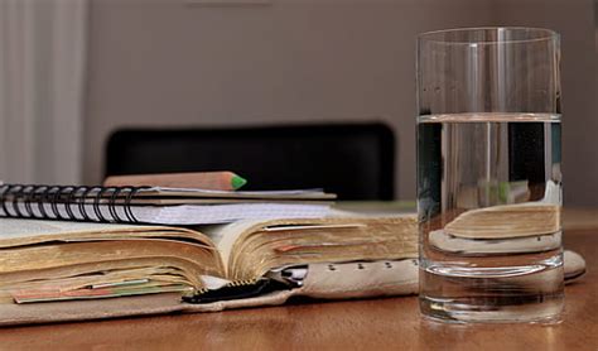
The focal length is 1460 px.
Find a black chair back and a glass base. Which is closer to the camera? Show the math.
Black chair back: pixel (268, 157), depth ≈ 201.9 cm
Glass base: pixel (491, 312), depth ≈ 70.6 cm
Compare the depths: 70.6 < 201.9
Answer: glass base
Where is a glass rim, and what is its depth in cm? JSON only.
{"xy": [472, 29], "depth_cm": 71.4}
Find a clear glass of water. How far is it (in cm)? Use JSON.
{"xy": [488, 174], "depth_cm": 70.7}
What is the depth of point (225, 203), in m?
0.85
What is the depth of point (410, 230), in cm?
83.7
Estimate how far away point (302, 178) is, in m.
2.02
